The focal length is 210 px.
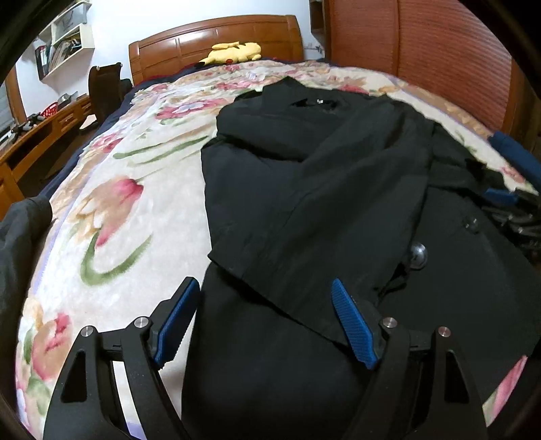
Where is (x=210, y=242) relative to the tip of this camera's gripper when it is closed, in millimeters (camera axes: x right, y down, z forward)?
(-47, -22, 43)

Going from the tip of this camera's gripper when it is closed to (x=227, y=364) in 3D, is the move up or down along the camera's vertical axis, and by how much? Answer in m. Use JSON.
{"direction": "down", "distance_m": 0.041}

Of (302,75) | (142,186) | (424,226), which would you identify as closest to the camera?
(424,226)

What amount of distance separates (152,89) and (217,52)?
1.841ft

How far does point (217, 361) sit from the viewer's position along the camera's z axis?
3.88 inches

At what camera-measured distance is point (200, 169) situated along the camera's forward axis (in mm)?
255

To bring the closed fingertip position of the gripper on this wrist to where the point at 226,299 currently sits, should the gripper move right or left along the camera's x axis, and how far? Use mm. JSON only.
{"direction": "left", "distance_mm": 24}

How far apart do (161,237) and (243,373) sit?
0.462 feet

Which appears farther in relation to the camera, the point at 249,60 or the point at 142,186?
the point at 249,60

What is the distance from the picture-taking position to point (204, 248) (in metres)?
0.169

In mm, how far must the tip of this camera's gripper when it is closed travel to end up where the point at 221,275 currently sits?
30

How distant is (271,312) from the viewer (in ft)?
0.385

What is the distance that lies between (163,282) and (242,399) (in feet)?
0.347

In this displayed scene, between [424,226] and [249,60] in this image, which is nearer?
[424,226]

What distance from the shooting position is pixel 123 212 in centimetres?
21.2

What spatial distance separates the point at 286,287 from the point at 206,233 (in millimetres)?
94

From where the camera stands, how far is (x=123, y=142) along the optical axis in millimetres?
389

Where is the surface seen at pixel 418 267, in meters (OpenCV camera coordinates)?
(0.114, 0.030, 0.123)

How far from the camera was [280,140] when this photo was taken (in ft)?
0.806

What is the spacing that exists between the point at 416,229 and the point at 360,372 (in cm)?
12.6

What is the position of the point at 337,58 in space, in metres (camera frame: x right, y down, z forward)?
(0.541, -1.280, 1.122)

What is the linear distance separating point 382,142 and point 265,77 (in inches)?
33.00

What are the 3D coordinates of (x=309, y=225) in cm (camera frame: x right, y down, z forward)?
(2.9, -0.2, 13.6)

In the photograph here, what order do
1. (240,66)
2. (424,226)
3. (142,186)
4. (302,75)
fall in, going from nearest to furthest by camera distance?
(424,226)
(142,186)
(302,75)
(240,66)

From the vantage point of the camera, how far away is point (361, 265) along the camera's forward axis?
0.122 meters

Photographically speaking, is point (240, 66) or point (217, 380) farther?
point (240, 66)

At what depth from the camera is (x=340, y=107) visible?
383mm
